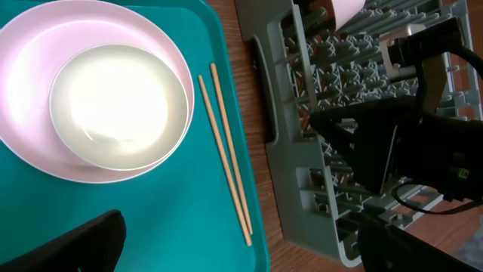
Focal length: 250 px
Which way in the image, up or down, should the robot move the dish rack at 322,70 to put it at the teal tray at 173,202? down
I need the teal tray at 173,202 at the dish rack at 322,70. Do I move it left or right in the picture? right
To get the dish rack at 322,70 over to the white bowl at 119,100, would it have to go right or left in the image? left
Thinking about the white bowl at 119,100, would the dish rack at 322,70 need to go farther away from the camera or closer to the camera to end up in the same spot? closer
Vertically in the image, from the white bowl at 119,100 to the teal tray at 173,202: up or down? down
